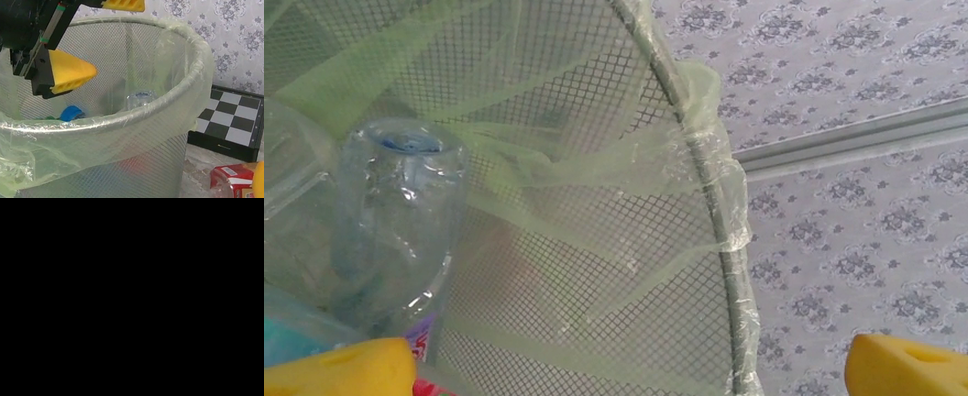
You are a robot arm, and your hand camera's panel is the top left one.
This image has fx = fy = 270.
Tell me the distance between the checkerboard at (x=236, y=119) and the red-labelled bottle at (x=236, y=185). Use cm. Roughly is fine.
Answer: approximately 19 cm
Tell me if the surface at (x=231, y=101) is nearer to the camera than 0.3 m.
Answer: no
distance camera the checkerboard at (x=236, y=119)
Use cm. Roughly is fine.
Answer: approximately 55 cm
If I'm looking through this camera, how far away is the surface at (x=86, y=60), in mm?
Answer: approximately 425 mm
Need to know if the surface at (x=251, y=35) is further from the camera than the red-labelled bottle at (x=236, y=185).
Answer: yes
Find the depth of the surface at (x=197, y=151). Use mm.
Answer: approximately 545 mm
